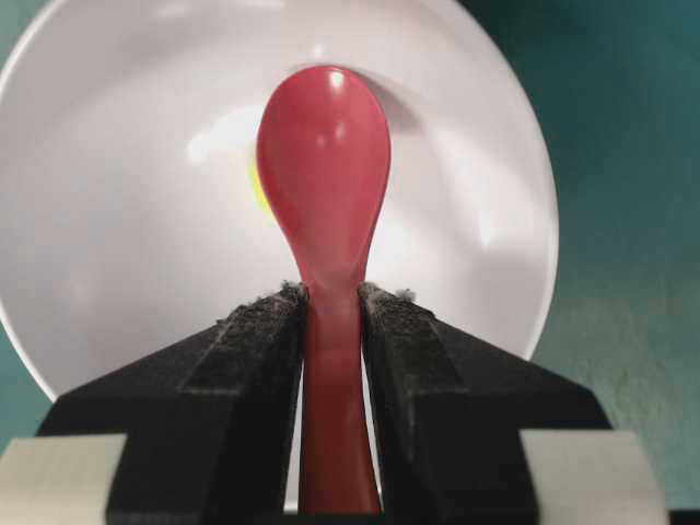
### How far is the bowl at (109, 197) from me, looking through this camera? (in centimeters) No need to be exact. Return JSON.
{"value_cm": 22}

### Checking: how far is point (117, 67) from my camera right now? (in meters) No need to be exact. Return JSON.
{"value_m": 0.20}

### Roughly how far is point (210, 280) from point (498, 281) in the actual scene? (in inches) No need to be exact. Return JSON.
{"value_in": 4}

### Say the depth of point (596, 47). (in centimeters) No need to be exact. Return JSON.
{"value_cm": 21}

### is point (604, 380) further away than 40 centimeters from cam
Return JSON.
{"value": false}

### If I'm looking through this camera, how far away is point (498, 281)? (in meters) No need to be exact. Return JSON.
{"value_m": 0.20}

